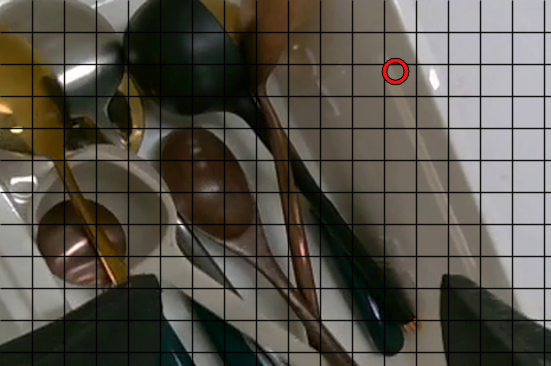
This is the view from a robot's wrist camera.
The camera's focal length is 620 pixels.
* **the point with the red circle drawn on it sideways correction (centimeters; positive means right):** 3
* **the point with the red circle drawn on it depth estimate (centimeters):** 21
